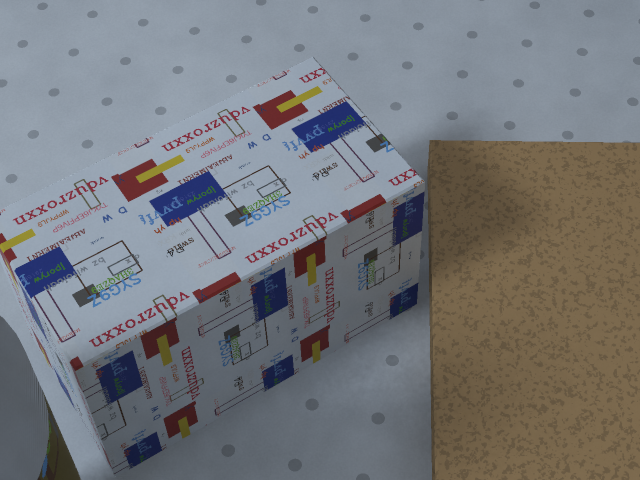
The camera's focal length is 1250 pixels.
more remote of the surface at (561, 143) and the surface at (30, 225) = surface at (561, 143)
more remote of the surface at (203, 263) and the surface at (582, 211) = surface at (582, 211)
more remote of the box @ (215, 259) and the surface at (603, 144) = surface at (603, 144)
more remote of the surface at (549, 352) and the surface at (614, 49) = surface at (614, 49)
the surface at (30, 225) distance from the box @ (215, 259) (m) = 0.063
measured distance the surface at (603, 144) to the surface at (582, 211) (m) = 0.035
the surface at (203, 263) ↔ the surface at (561, 143) distance (m) = 0.171
d(the surface at (549, 352), the surface at (614, 49)) (m) = 0.175
